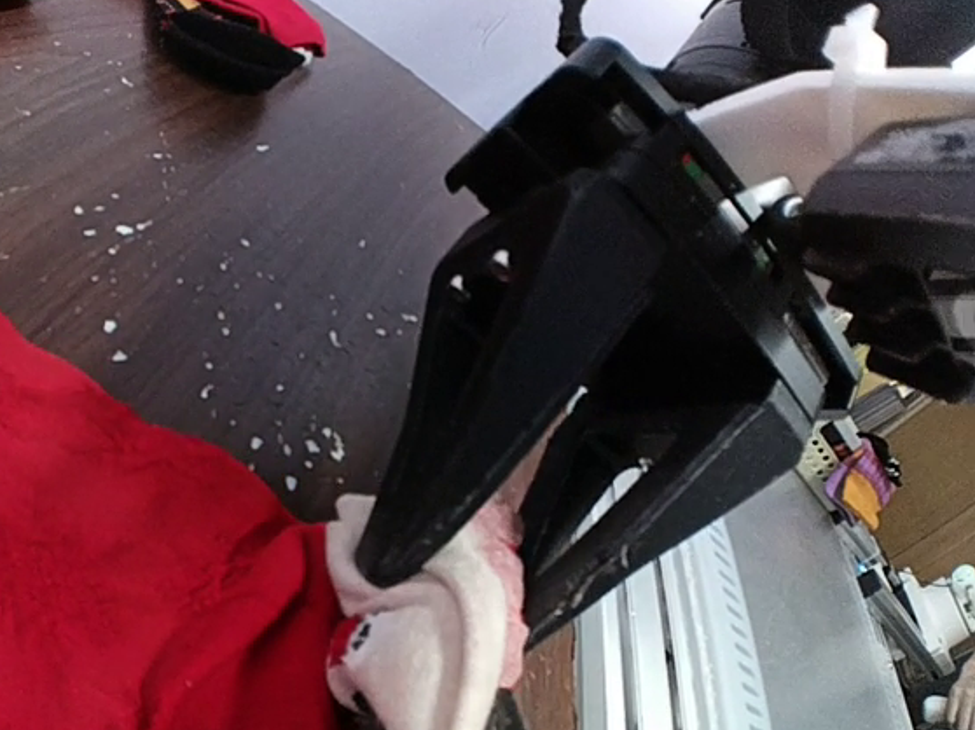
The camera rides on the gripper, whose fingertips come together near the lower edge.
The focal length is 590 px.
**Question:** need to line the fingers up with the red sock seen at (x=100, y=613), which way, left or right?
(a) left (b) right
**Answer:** (a) left

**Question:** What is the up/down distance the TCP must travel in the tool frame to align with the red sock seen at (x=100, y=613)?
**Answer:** 18 millimetres up.

